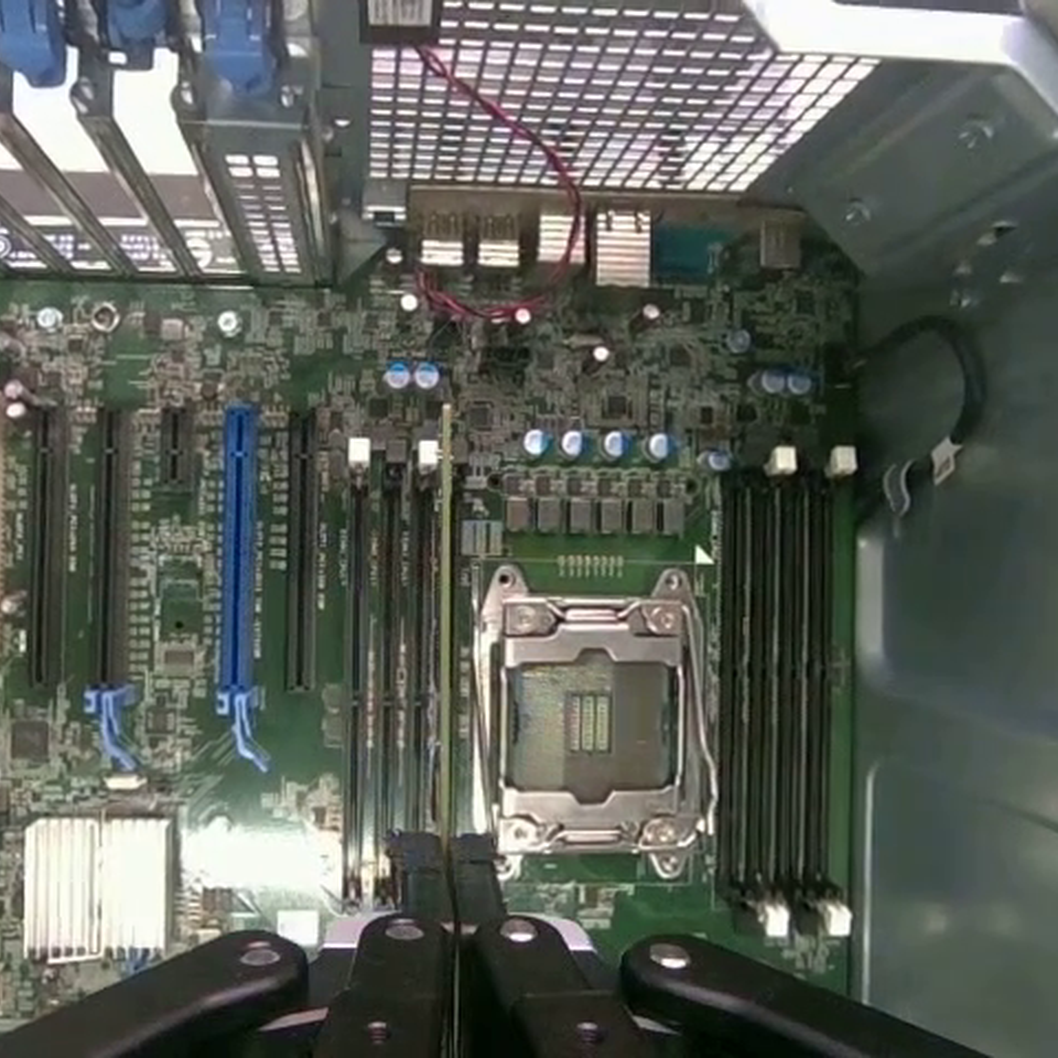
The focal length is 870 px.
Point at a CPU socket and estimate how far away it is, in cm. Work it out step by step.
Position in the image: (591, 759)
Opposite edges: (595, 598), (595, 849)
Size in the image = 849 - 598 = 251 px
Real size: about 8.2 cm
Distance = focal length * real size / size in the image = 870 * 8.2 / 251 = 28.4 cm
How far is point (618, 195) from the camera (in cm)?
25.6
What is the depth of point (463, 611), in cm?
28.6
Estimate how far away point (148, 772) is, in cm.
28.1
